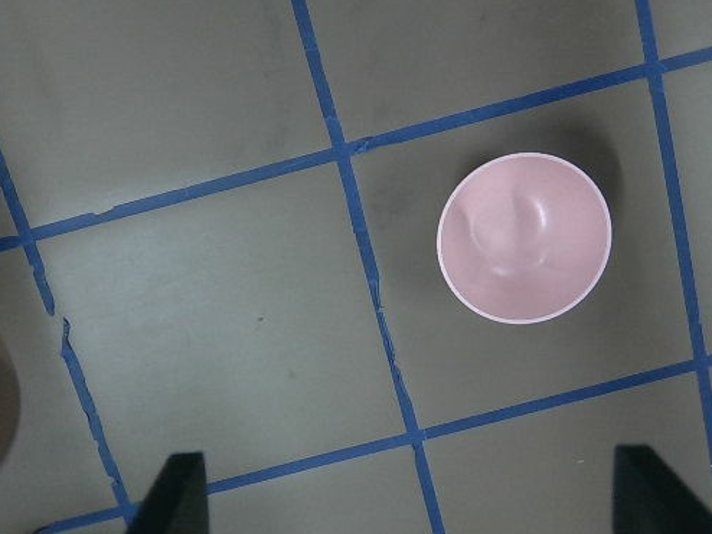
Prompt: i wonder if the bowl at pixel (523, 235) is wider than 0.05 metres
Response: yes

